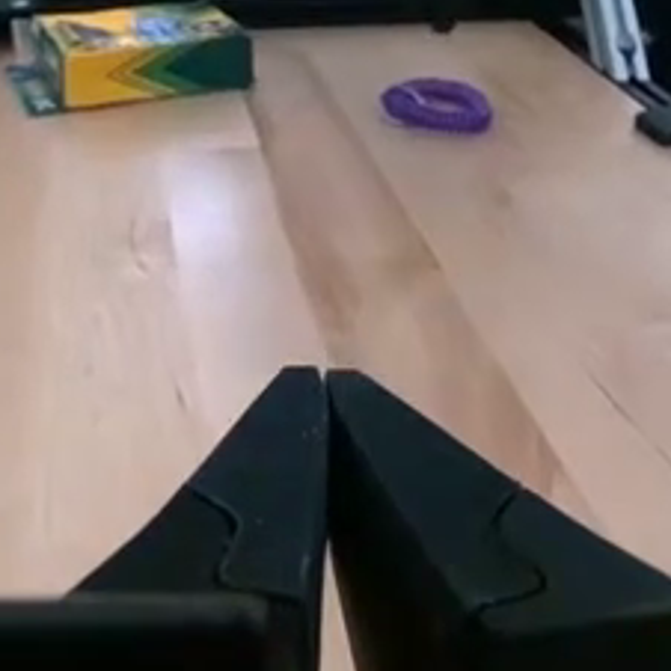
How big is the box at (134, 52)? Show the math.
Actual span ≈ 12.7 cm
Edge pixels: (15, 68), (247, 38)
Apparent span = sqrt((247 - 15)^2 + (68 - 38)^2) = 234 px
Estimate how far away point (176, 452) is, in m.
0.259
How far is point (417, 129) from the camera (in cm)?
44.6
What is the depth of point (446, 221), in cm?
37.1
